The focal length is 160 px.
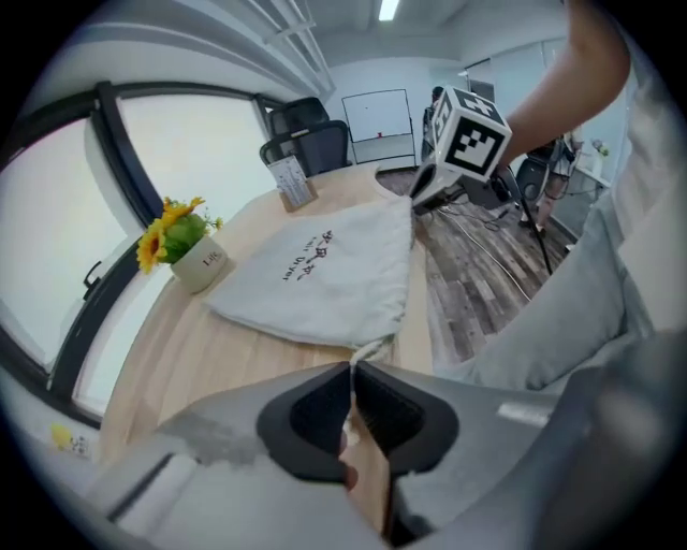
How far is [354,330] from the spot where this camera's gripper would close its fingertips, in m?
0.03

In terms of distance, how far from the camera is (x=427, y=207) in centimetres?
22.2

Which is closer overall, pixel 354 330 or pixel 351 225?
pixel 354 330

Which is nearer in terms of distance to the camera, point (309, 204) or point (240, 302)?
point (240, 302)

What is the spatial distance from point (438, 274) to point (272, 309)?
1287 mm

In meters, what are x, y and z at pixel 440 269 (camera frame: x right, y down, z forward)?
(0.747, -0.090, 1.217)

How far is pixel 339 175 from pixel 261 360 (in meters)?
0.74

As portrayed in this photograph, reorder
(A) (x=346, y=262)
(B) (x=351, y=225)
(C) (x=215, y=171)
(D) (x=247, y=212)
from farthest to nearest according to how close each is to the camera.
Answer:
(C) (x=215, y=171) > (D) (x=247, y=212) > (B) (x=351, y=225) > (A) (x=346, y=262)

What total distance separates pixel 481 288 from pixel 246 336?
54.50 inches

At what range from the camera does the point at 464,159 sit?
12.7 cm

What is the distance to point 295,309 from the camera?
0.552 feet

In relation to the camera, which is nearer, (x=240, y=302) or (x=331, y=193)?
(x=240, y=302)

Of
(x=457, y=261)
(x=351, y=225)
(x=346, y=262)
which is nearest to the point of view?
(x=346, y=262)

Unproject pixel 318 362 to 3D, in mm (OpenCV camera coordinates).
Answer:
(-27, 74, 135)

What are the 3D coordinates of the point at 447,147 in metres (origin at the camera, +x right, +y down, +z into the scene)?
(0.100, -0.135, 0.123)

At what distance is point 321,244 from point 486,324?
3.736 feet

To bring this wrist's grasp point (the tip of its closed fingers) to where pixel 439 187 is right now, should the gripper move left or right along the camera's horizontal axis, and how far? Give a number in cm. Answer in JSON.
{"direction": "right", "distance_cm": 11.2}

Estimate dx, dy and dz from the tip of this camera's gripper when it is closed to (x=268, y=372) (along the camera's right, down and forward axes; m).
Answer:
(-0.085, 0.036, 0.026)

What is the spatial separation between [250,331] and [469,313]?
46.74 inches

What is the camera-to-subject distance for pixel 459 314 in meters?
0.93

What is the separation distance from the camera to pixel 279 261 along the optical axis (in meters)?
0.25

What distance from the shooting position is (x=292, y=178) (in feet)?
1.35

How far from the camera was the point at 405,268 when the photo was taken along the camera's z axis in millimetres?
159

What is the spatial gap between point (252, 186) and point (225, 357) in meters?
1.61

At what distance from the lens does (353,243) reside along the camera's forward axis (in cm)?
21.3

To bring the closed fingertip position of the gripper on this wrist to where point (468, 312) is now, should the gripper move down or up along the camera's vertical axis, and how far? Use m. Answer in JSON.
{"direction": "down", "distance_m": 0.158}

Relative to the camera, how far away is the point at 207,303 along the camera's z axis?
21.1 cm
